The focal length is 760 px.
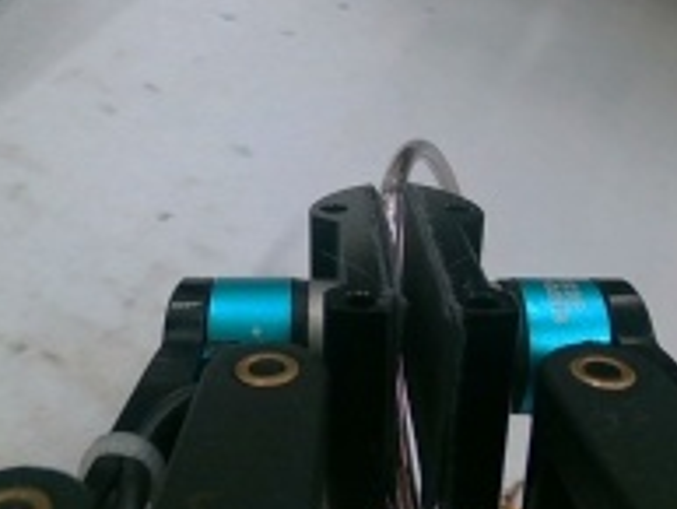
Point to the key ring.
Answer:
(422, 156)

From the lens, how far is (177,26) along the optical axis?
0.231m

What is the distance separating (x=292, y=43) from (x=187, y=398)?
0.594 ft

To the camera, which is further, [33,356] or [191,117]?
[191,117]

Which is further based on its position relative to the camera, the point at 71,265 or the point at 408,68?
the point at 408,68

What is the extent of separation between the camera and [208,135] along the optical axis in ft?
0.690

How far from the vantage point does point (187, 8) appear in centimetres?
23.7

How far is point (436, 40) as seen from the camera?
0.861 feet

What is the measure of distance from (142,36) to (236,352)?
6.78 inches

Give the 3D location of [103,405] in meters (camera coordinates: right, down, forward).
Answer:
(-0.050, 0.032, 0.160)

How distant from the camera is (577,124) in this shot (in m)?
0.258

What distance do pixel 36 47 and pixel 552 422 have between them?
7.42 inches

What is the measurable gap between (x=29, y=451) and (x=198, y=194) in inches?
3.01

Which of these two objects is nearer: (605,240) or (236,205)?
(236,205)

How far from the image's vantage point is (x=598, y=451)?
0.064m

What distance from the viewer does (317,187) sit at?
21.0cm

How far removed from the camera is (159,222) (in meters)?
0.189

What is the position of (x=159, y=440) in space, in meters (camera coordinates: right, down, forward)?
(-0.017, 0.018, 0.074)
